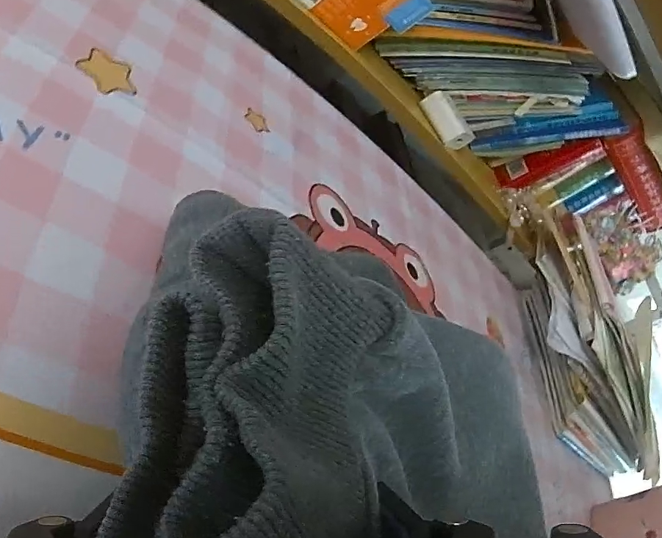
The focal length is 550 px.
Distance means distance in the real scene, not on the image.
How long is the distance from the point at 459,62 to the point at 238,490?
1.662 ft

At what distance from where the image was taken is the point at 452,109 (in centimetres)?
50.7

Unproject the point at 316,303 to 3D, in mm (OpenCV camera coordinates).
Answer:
(-3, 7, 118)

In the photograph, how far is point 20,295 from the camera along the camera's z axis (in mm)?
159

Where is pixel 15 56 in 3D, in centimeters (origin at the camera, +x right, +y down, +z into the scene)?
(-13.4, -10.1, 20.5)

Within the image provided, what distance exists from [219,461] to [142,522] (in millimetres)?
20

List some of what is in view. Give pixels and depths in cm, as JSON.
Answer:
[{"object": "low wooden bookshelf", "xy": [365, 66], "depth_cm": 45.3}, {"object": "grey knit garment", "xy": [289, 385], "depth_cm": 10.7}]

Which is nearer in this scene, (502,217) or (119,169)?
(119,169)

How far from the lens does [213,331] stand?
0.11 m

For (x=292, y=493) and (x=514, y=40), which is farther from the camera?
(x=514, y=40)

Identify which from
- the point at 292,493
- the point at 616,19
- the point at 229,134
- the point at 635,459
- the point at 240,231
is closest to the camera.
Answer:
the point at 292,493

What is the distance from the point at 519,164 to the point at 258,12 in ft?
1.17

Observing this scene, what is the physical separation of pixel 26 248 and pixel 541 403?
51.5cm

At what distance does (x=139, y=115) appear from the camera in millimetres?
251

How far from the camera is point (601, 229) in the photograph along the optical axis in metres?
0.65

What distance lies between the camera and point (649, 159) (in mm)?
625

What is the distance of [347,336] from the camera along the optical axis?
0.401 feet

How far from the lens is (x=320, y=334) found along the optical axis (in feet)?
0.38
